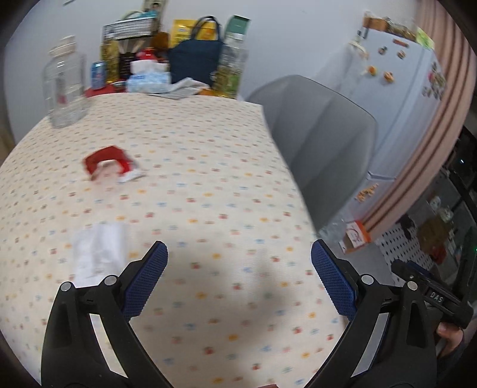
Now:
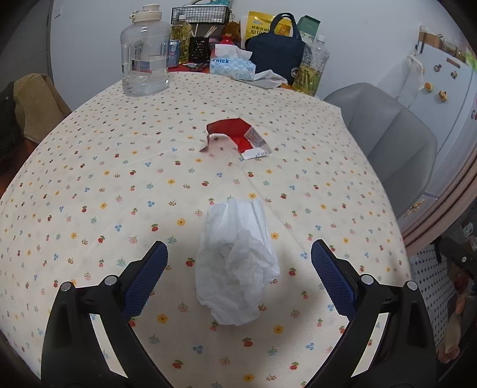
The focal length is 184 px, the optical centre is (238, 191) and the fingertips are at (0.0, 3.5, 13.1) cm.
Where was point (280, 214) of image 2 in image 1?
[142, 233]
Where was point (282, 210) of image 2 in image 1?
[145, 229]
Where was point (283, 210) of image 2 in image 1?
[146, 229]
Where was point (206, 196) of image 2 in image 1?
[85, 222]
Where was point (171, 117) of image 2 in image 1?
[78, 148]
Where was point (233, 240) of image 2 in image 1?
[90, 259]
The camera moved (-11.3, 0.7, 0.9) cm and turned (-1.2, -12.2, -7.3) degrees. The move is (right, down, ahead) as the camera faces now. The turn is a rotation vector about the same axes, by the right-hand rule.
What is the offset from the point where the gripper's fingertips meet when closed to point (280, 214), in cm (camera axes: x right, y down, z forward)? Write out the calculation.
Match in image 1: (142, 233)
Lens distortion: too large to triangulate
Depth by eye ≈ 18.7 cm
Right of the camera = (x - centre x) × depth / focal length = (280 - 238) × 18.7 / 184 = 4.3 cm
Down from the camera = (y - centre y) × depth / focal length = (214 - 191) × 18.7 / 184 = 2.3 cm
From the fingertips = (right, down, depth) - fingertips = (4.3, 2.3, 18.7) - (0.0, 3.5, 13.1) = (4.3, -1.2, 5.6) cm
Between the fingers? no
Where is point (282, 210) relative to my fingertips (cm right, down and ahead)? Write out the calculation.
Match in image 1: (145, 229)
Lens distortion: too large to triangulate
Depth by eye ≈ 19.0 cm
Right of the camera ≈ 4.7 cm
Down from the camera ≈ 2.0 cm
From the fingertips = (right, down, depth) - fingertips = (4.7, 2.0, 19.0) - (0.0, 3.5, 13.1) = (4.7, -1.5, 5.9) cm
Between the fingers? no
